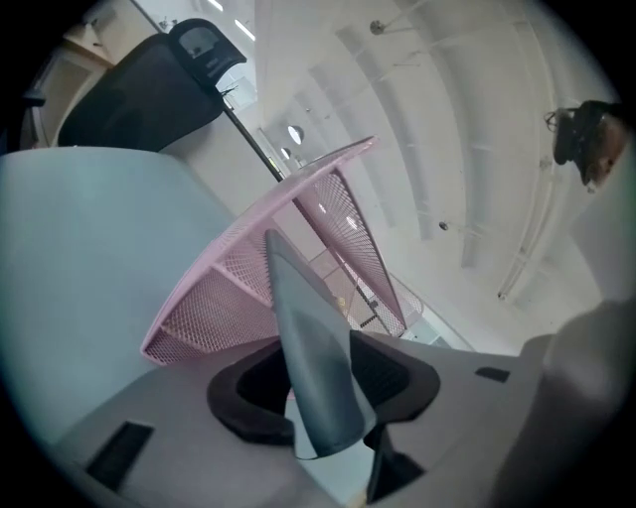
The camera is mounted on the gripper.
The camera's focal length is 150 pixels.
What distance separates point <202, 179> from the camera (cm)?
approx. 45.2 centimetres
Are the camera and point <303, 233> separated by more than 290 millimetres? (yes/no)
yes
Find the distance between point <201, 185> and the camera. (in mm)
approx. 434 millimetres
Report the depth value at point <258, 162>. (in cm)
approx. 49.3 centimetres
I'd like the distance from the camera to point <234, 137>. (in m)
approx. 0.416 metres
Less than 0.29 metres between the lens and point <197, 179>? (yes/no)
no
